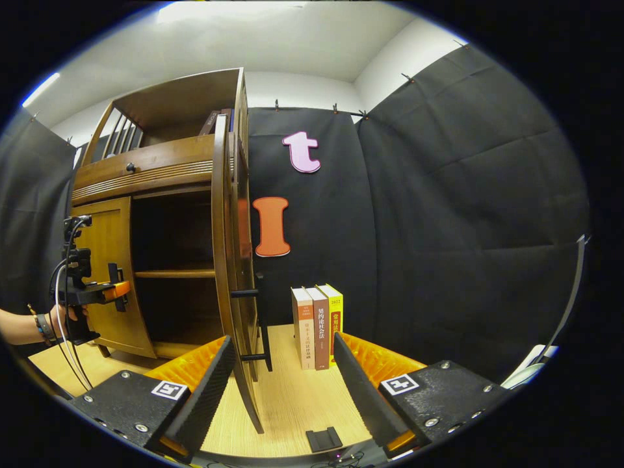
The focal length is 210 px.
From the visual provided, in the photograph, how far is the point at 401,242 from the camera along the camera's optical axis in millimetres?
999

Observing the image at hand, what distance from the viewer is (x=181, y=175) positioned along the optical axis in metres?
0.42

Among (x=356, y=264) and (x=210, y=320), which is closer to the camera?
(x=210, y=320)

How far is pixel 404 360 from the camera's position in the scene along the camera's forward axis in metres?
0.09

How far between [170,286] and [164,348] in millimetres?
391

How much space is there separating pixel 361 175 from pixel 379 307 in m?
0.87

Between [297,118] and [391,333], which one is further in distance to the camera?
[297,118]

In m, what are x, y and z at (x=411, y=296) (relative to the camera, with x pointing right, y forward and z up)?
(0.502, 0.905, -0.338)

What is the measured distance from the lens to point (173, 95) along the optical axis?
22.01 inches

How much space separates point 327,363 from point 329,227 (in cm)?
74.3

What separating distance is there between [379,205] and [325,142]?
0.53m

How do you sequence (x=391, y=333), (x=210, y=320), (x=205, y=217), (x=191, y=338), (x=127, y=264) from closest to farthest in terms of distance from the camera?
(x=127, y=264), (x=191, y=338), (x=210, y=320), (x=205, y=217), (x=391, y=333)

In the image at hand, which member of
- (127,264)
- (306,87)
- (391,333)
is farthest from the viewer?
(306,87)

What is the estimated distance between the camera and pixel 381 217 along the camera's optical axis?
112.4 centimetres

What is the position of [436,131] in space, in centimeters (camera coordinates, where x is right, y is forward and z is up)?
(59.7, 71.7, 52.6)

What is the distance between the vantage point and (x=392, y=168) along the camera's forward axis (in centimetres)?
103.0

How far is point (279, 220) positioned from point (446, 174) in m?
0.83

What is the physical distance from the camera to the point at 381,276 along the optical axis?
111.0 centimetres

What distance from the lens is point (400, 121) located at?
91.2 centimetres

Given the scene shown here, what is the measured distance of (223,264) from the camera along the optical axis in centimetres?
16.5

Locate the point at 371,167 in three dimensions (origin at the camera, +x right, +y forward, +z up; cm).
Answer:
(37.7, 118.5, 46.0)

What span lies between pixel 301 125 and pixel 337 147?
278 mm

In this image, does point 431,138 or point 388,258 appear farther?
point 388,258
